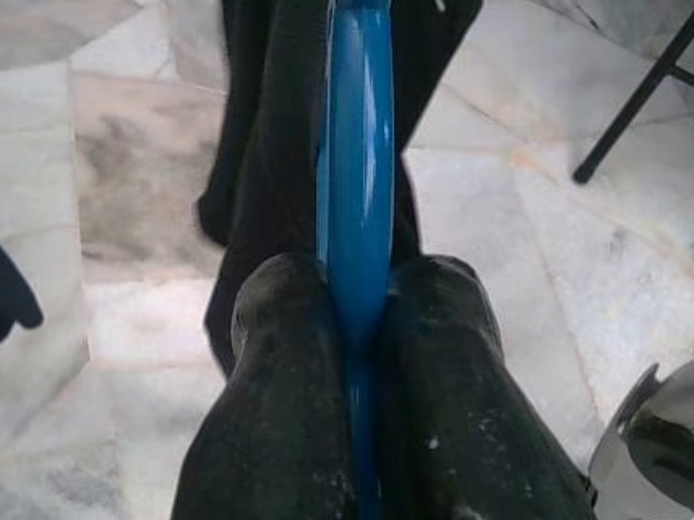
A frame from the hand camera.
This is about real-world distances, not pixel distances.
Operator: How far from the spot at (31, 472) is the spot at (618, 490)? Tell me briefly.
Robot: Looks like 62.9 cm.
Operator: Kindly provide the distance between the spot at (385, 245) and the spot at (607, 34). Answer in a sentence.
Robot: It's about 111.4 cm.
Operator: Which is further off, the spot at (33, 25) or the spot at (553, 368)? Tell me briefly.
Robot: Probably the spot at (33, 25).
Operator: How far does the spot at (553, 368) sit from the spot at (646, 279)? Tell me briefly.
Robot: Around 18.8 cm, point to point.
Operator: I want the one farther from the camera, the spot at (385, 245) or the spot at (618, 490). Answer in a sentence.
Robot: The spot at (618, 490) is further away.
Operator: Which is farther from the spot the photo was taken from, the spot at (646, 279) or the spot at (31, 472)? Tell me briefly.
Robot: The spot at (646, 279).
